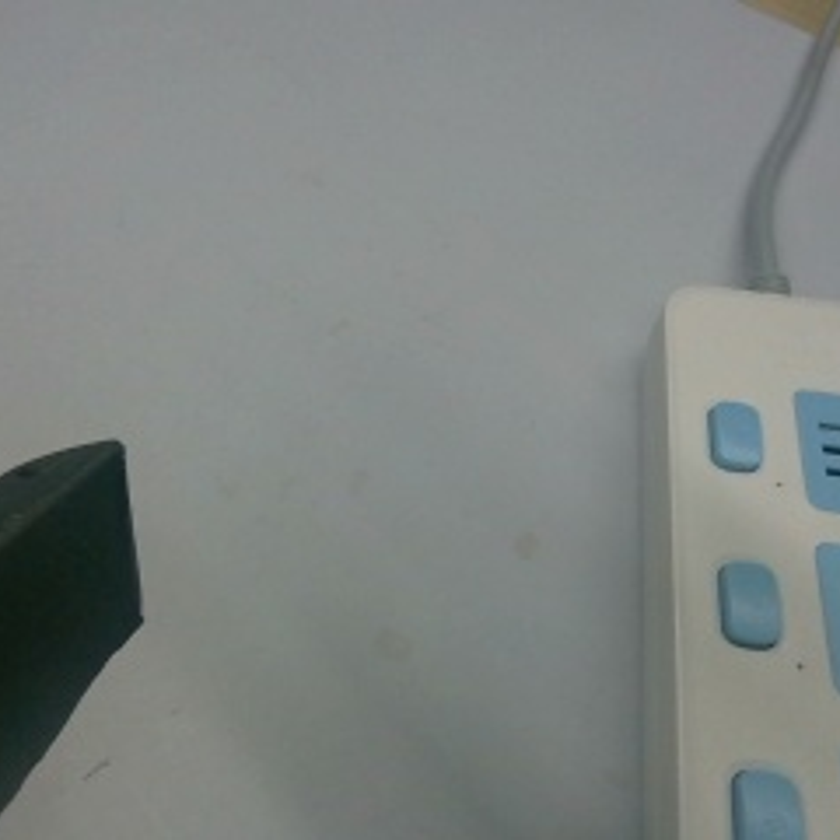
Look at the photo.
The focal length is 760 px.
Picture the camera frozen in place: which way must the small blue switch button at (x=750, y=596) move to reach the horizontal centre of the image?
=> left
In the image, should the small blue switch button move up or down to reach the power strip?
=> down
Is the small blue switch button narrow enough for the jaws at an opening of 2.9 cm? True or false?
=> true
